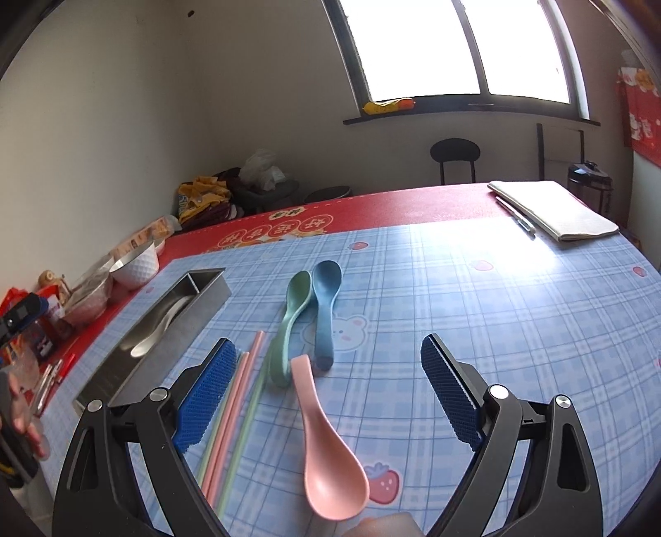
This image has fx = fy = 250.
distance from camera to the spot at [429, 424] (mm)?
138
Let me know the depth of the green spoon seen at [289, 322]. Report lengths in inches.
9.4
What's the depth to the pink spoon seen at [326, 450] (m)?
0.133
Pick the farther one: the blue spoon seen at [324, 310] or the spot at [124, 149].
spot at [124, 149]
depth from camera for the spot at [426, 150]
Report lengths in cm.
106.3
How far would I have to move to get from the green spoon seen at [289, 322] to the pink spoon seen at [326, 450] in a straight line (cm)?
12.8
